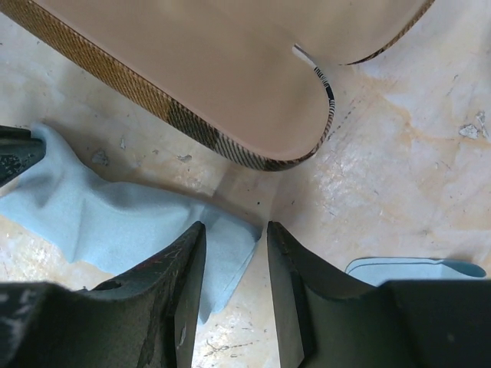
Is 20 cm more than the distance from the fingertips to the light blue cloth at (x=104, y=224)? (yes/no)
yes
